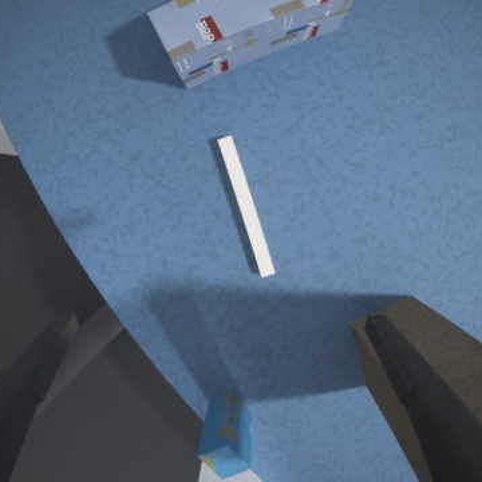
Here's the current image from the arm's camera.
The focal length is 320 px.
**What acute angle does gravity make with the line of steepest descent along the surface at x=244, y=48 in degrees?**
0 degrees.

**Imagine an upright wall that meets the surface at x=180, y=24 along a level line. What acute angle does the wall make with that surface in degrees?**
90 degrees.

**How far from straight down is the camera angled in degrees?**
8 degrees.

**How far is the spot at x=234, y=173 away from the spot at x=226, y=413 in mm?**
206 millimeters.

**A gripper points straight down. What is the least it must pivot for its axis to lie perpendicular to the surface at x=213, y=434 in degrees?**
90 degrees.

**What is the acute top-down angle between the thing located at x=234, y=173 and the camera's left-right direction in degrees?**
72 degrees.

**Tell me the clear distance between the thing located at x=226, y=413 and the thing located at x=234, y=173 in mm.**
121 millimeters.

